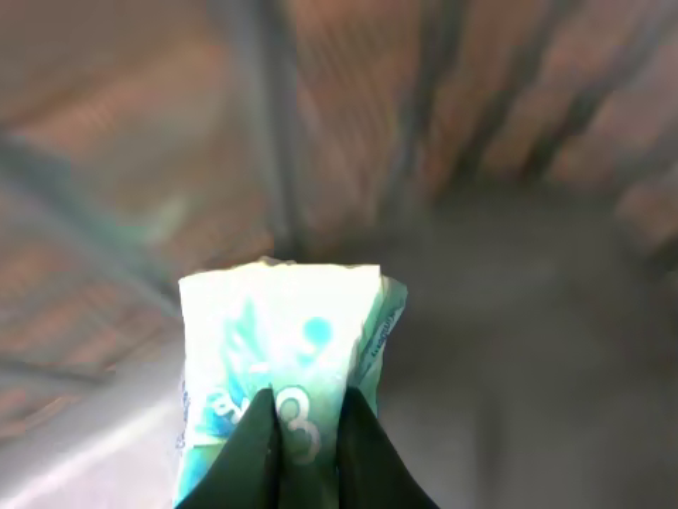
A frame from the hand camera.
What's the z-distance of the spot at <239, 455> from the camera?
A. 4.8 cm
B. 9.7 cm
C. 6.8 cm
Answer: C. 6.8 cm
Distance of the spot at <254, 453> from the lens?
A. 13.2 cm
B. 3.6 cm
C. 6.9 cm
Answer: C. 6.9 cm
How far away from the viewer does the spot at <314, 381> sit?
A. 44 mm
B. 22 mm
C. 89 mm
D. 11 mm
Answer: C. 89 mm
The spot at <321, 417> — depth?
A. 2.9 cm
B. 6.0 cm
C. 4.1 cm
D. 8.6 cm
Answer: D. 8.6 cm
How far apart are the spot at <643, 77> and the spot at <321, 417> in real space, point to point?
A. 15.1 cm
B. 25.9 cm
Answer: B. 25.9 cm
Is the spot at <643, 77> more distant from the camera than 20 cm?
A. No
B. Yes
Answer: B. Yes
